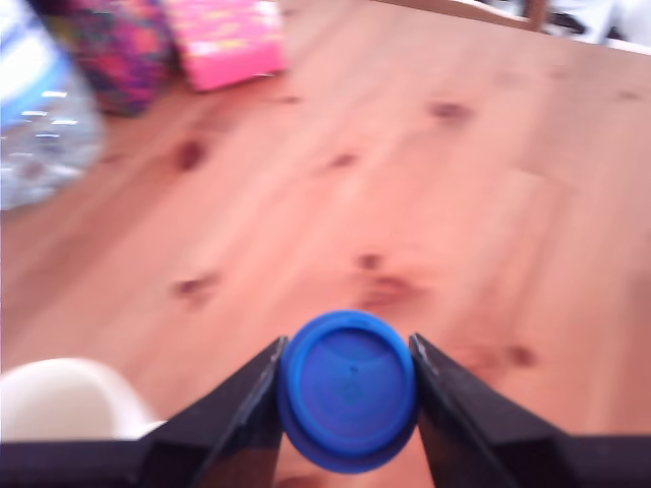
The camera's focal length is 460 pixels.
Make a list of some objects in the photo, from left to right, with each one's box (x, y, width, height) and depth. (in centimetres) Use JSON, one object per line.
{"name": "clear plastic bottle", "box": [0, 0, 104, 210], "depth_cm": 35.5}
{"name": "white cup", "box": [0, 358, 162, 83], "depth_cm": 21.7}
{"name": "pink box", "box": [164, 0, 122, 90], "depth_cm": 44.1}

